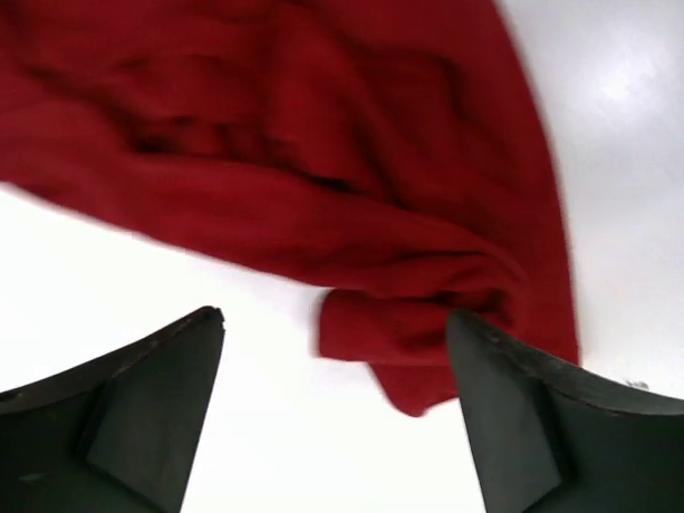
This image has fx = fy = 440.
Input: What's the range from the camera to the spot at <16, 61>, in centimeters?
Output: 21.5cm from the camera.
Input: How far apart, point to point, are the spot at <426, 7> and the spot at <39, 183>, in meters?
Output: The distance is about 0.218m.
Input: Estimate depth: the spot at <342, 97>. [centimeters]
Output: I'd say 18.4cm.
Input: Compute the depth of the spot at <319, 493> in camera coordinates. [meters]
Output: I'd say 0.354m.
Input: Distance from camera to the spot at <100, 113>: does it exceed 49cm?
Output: nope
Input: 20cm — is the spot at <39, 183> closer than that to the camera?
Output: nope
